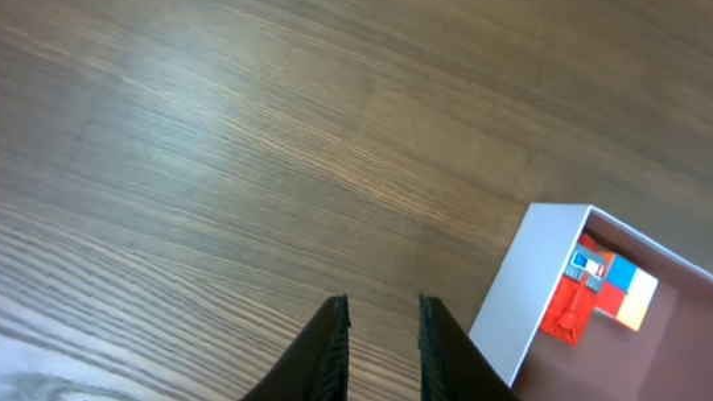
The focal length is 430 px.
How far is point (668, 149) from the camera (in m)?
0.443
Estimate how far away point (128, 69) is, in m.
0.361
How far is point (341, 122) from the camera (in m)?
0.388
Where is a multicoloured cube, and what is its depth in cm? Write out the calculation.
Position in the image: (629, 288)
Opposite edges: (609, 316), (632, 264)
Size in the image = sqrt((632 - 609)**2 + (316 - 264)**2) = 57 px
Physical size ~ 4.9 cm
Distance = focal length * physical size / size in the image = 430 * 4.9 / 57 = 37.0 cm
